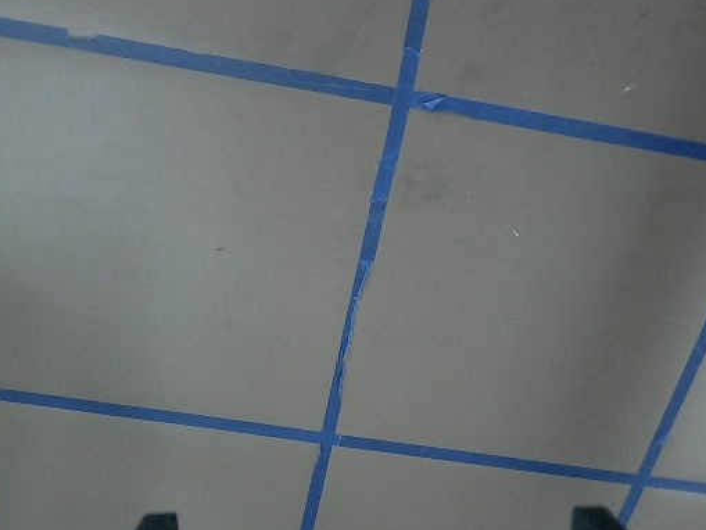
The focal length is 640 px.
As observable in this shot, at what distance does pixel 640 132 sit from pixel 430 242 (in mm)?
137

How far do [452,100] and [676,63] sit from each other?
0.127 metres

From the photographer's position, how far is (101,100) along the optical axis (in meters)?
0.363

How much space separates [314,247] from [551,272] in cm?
15.2

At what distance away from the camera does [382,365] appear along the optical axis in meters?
0.434

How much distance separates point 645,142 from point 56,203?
35.3cm

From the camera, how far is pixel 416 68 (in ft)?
1.211

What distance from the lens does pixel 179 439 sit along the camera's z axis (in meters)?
0.445

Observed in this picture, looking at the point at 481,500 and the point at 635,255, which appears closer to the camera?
the point at 635,255

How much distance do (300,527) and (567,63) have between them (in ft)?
1.203

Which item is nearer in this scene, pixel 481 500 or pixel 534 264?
pixel 534 264

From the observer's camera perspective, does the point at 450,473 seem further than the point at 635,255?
Yes

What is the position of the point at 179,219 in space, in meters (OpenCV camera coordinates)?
(-0.106, -0.028, 0.390)

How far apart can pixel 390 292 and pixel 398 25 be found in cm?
15.8

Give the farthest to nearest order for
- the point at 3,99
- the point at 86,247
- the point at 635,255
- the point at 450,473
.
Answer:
the point at 450,473 > the point at 635,255 > the point at 86,247 > the point at 3,99

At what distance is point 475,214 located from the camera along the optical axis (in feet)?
1.316

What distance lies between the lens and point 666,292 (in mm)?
428

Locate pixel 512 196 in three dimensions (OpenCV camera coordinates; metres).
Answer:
(0.097, -0.042, 0.399)

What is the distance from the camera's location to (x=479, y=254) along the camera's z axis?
0.410 metres

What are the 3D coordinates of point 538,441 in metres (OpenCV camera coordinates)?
(0.133, 0.127, 0.464)

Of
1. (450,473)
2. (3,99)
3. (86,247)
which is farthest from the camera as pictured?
(450,473)

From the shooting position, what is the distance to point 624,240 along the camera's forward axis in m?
0.414

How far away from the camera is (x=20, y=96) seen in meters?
0.359
